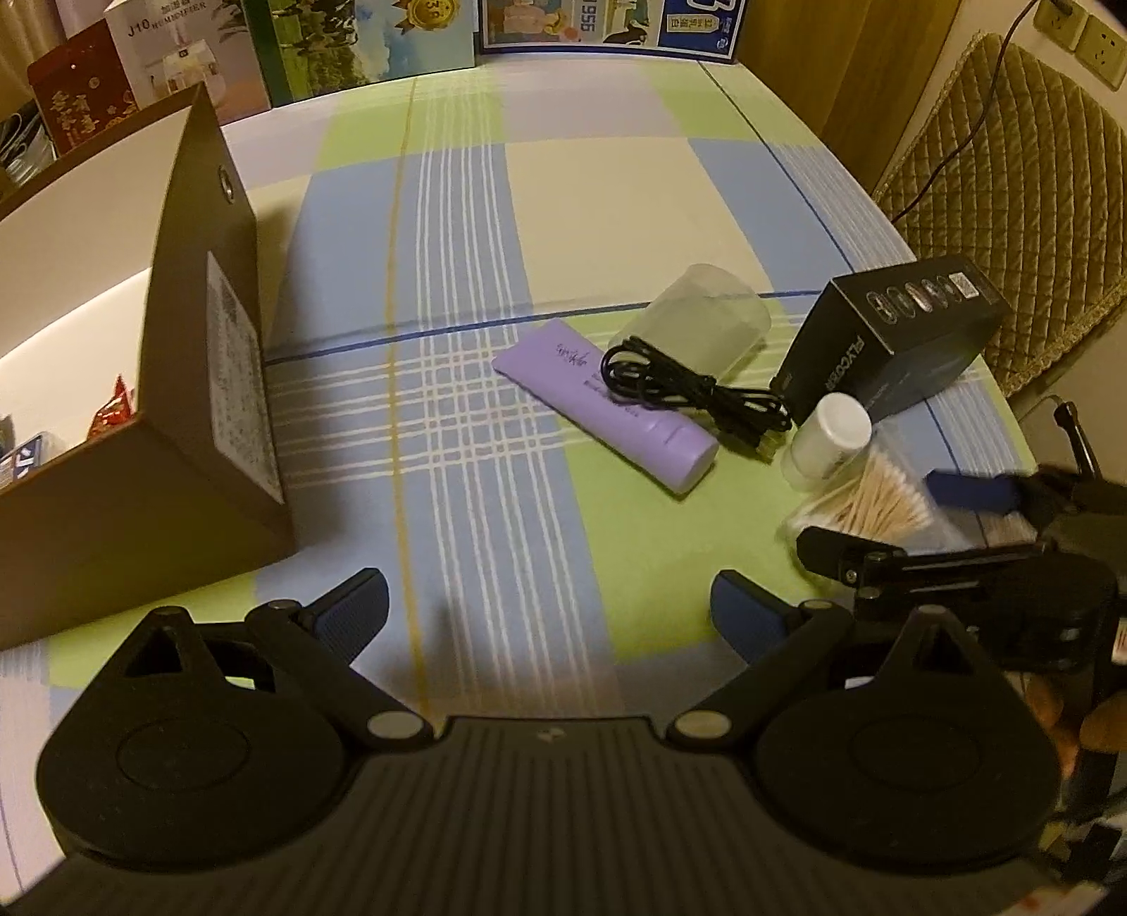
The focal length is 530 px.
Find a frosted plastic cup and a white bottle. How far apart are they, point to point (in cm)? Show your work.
Frosted plastic cup: pixel (698, 318), depth ≈ 25.2 cm
White bottle: pixel (828, 437), depth ≈ 18.9 cm
Gap across the image ≈ 7.2 cm
Depth gap = 25.2 - 18.9 = 6.3 cm
Total distance = √(gap across the image² + depth gap²) = √(7.2² + 6.3²) = 9.6 cm
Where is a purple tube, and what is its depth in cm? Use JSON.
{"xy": [606, 409], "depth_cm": 21.8}
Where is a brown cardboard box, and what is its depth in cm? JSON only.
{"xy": [212, 395], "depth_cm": 15.4}
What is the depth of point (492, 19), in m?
0.382
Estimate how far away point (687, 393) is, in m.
0.209
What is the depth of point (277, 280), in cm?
27.2
